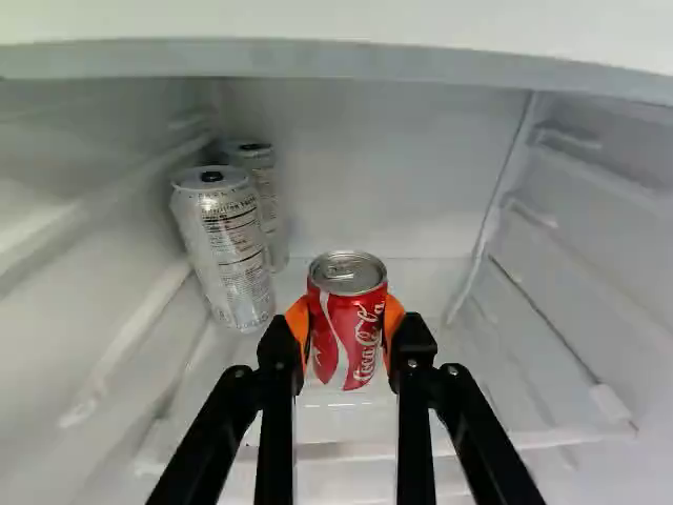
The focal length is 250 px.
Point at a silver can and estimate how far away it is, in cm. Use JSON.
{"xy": [228, 253], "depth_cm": 20.1}
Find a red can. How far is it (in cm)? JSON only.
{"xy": [347, 331], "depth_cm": 17.2}
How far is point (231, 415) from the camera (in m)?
0.108
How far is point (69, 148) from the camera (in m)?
0.121
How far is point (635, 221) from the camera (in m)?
0.204
